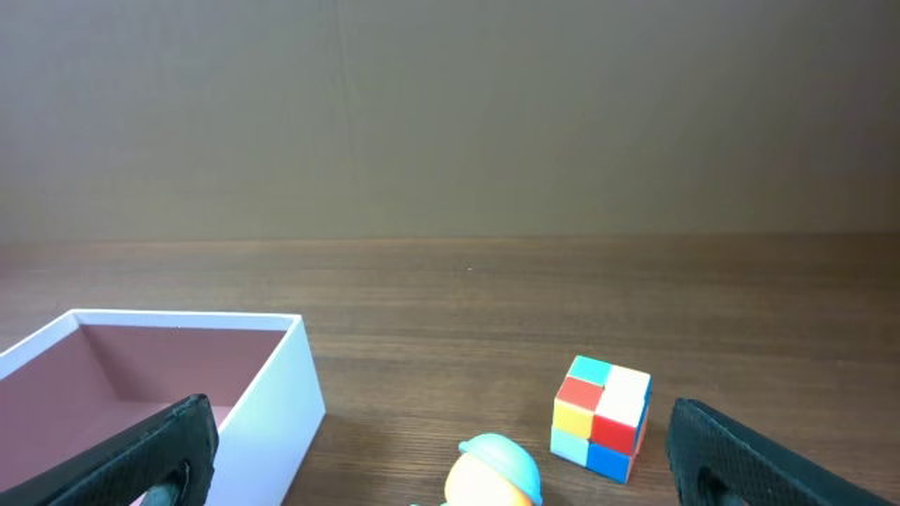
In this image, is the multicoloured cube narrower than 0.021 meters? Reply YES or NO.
NO

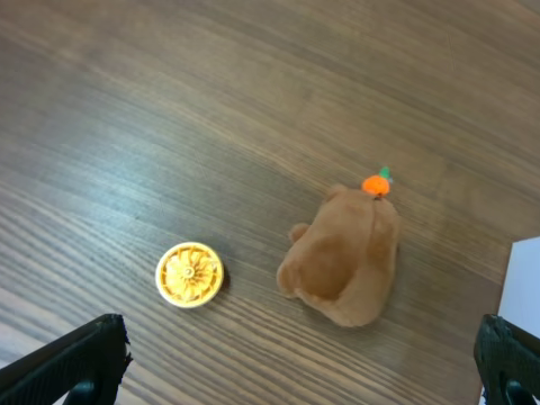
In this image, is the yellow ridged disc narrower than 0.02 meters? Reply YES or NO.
NO

